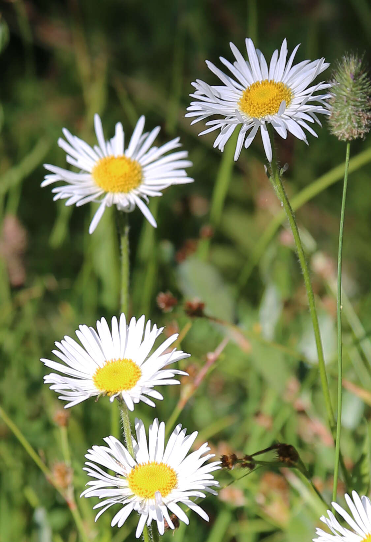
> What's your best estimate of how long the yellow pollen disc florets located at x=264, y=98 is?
~1.2cm
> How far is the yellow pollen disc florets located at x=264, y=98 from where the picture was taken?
~20.0cm
